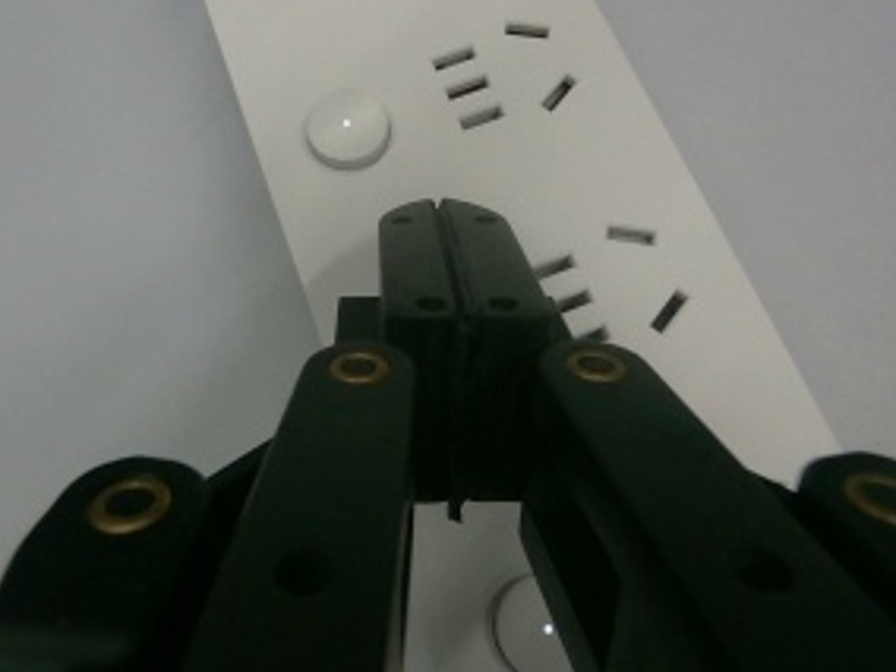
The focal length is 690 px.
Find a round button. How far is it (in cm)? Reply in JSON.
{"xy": [348, 127], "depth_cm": 12.0}
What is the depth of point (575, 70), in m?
0.122
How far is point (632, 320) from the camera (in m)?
0.109
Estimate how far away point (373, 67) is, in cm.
12.5
